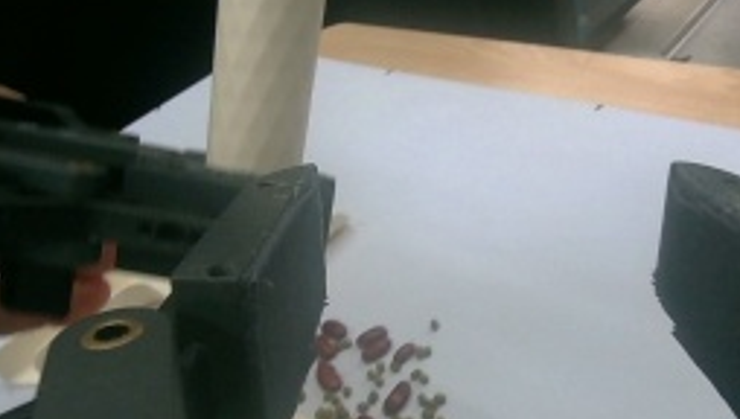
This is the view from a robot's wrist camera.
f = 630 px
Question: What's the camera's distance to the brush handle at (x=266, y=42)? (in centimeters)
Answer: About 13.9 cm

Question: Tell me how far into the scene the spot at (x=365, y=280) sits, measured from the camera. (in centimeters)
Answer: About 34.5 cm

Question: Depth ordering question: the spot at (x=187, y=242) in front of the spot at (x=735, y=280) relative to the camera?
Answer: No

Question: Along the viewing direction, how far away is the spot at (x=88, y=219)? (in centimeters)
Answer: About 13.0 cm

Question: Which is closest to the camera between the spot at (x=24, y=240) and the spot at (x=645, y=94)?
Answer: The spot at (x=24, y=240)

